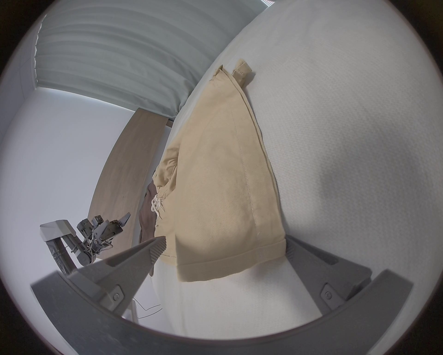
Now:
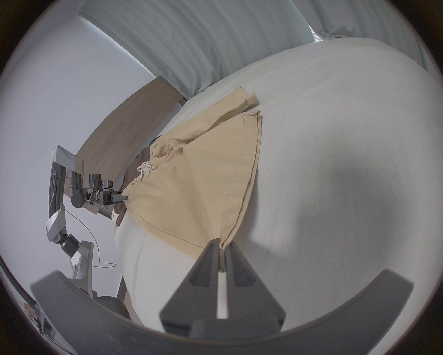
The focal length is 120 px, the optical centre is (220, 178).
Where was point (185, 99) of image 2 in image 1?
[172, 119]
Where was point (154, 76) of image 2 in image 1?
[133, 111]
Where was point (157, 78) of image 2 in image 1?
[137, 111]
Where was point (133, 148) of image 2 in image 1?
[141, 187]
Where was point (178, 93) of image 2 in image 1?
[162, 117]
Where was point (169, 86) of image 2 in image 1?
[151, 114]
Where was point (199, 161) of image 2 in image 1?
[212, 185]
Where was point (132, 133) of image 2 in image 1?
[134, 173]
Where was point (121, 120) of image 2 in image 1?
[118, 165]
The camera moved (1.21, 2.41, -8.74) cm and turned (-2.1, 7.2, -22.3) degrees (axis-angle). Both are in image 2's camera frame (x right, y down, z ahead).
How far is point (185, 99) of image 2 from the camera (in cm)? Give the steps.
In image 1: (172, 119)
Lens distortion: too large to triangulate
Depth ~ 127.9 cm
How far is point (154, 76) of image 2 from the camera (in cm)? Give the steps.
In image 1: (133, 111)
Lens distortion: too large to triangulate
Depth ~ 104.1 cm
